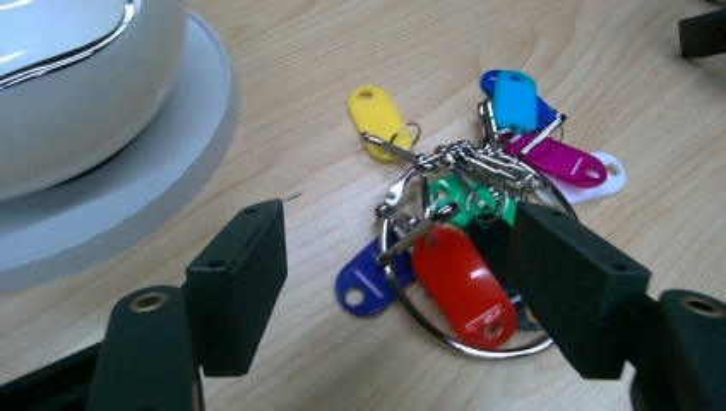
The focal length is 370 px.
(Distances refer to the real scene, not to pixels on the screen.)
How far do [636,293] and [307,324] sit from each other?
0.328 ft

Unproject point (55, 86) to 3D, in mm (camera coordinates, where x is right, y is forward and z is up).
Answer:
(-76, 91, 29)

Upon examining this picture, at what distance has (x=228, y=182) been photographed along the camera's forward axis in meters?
0.160

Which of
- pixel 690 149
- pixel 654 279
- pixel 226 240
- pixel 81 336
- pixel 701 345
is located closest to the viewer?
pixel 701 345

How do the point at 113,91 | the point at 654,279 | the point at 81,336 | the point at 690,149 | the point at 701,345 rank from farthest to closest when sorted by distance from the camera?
the point at 690,149, the point at 654,279, the point at 81,336, the point at 113,91, the point at 701,345

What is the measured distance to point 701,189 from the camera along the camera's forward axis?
17.7cm

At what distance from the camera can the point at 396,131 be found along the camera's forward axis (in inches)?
6.92

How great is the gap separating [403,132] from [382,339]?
94mm

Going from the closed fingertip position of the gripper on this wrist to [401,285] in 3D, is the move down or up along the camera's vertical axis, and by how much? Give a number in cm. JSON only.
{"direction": "down", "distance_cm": 2.2}

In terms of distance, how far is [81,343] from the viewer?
0.124m

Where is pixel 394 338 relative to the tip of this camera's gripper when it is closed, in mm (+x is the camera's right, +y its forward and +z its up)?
(2, 19, -40)

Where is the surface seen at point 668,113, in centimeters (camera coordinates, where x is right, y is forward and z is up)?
(16.8, 20.2, 5.1)

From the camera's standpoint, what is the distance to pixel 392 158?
0.556 feet

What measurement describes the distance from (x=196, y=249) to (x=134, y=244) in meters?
0.024

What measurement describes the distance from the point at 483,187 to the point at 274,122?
101 mm

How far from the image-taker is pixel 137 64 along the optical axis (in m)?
0.108

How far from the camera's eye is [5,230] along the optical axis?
0.128 meters

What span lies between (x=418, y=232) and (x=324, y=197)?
0.145ft

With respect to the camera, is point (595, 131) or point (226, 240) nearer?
point (226, 240)

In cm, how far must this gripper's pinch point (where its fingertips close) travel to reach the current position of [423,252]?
3.1

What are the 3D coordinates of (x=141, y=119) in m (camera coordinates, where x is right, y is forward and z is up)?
(-0.074, 0.123, 0.029)

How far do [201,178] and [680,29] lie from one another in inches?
11.09

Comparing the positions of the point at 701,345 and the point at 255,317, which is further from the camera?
the point at 255,317

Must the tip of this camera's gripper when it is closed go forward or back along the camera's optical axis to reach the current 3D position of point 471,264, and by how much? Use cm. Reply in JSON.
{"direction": "forward", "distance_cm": 2.1}

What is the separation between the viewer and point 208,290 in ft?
0.214

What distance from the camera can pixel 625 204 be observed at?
0.170m

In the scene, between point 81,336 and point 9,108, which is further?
point 81,336
